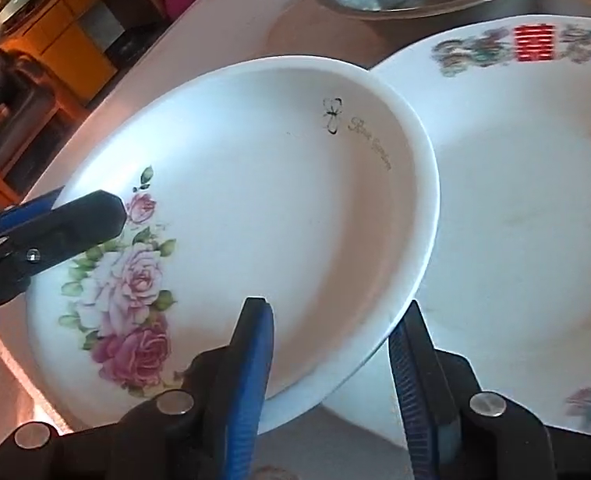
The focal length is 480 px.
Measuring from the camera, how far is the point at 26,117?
2266 millimetres

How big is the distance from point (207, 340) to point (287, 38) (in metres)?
0.301

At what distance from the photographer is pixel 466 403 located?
0.079 m

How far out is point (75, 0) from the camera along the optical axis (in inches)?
90.61

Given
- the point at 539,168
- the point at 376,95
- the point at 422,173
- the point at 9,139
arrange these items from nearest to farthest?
the point at 422,173
the point at 376,95
the point at 539,168
the point at 9,139

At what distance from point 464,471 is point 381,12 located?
0.225 metres

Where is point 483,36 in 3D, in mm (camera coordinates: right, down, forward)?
(90, -97, 204)

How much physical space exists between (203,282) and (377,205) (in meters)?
0.066

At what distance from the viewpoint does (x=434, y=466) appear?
0.071 m

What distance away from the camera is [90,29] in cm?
277.3

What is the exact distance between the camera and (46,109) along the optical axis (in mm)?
2339

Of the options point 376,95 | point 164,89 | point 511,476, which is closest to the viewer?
point 511,476

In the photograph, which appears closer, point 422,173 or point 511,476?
point 511,476

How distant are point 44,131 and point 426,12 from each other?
2.863 meters

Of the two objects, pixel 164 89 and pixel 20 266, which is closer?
pixel 20 266

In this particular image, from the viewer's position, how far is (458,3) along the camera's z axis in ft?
0.663

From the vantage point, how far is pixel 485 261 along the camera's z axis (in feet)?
0.572

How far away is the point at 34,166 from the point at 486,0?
9.566ft

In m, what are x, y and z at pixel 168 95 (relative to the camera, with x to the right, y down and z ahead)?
(-0.054, -0.059, 0.189)

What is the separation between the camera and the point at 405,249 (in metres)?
0.117

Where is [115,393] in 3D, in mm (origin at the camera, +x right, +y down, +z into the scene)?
(-58, 50, 142)

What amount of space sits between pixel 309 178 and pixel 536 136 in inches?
4.06

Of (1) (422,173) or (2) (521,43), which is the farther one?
(2) (521,43)
